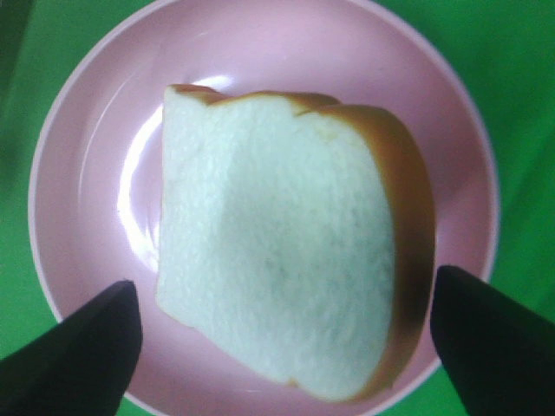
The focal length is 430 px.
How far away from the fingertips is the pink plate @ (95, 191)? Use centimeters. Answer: About 13.4 centimeters.
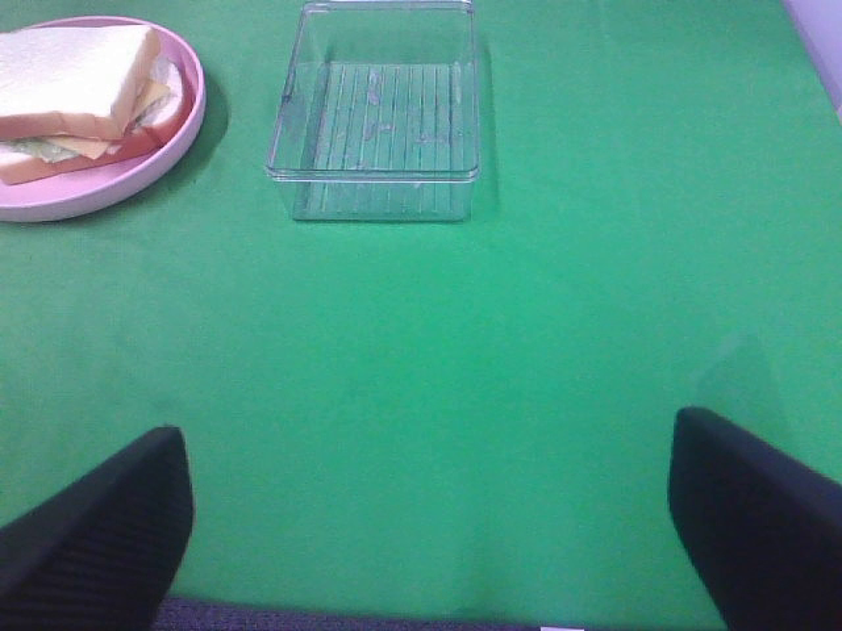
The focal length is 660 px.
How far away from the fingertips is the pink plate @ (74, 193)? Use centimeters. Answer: About 38.7 centimeters.
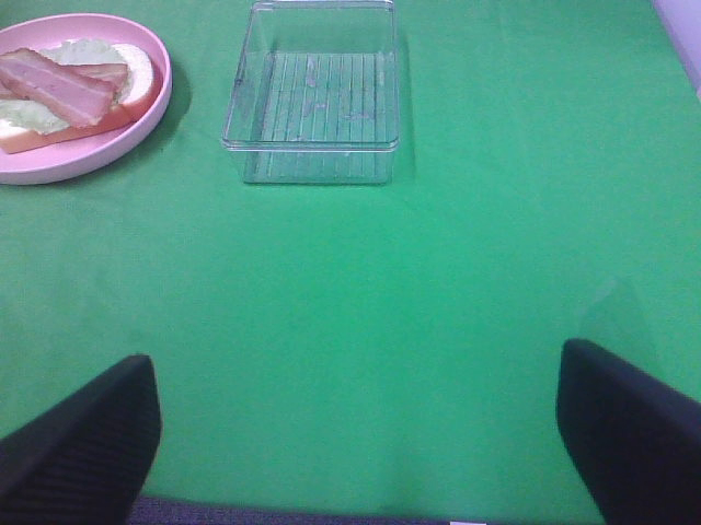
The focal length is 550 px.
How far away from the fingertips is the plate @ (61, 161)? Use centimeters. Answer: About 38.7 centimeters.
